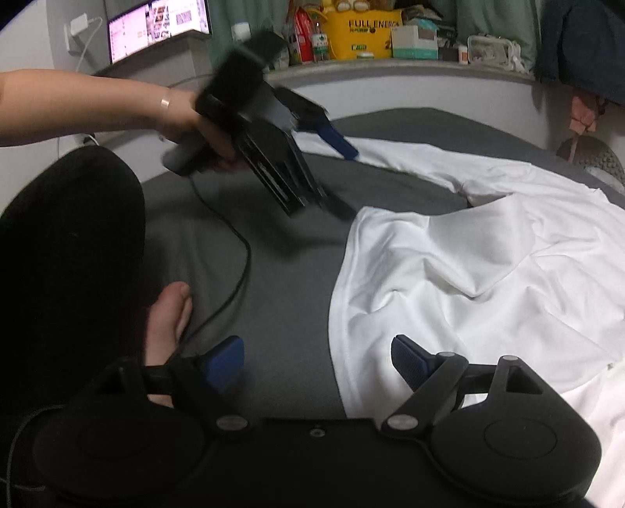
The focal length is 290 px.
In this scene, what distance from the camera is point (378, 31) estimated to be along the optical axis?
1.892 ft

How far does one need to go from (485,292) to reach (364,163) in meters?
0.291

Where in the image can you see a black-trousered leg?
(70, 254)

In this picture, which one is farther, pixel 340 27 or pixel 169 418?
pixel 340 27

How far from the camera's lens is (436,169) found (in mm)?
384

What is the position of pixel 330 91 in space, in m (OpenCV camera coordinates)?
(0.031, -0.482, 0.656)

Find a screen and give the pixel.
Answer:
[156,27]

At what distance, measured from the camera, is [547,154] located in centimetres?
44.8

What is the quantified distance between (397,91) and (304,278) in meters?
0.761

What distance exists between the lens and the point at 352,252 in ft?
0.906

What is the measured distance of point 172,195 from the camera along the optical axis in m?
0.443

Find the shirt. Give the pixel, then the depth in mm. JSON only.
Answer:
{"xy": [488, 273], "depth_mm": 228}

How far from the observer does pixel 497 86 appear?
845 mm

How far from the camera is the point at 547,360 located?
0.549 ft

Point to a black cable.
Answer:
(248, 250)

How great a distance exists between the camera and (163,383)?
0.262 ft

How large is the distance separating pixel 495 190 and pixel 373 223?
0.662ft

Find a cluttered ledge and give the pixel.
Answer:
(371,58)

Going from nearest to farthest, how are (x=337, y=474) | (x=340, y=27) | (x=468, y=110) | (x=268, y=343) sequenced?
1. (x=337, y=474)
2. (x=268, y=343)
3. (x=340, y=27)
4. (x=468, y=110)

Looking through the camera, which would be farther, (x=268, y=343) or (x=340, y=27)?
(x=340, y=27)

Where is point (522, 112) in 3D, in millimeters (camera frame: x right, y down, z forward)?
(982, -784, 984)

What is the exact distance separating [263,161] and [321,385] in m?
0.162
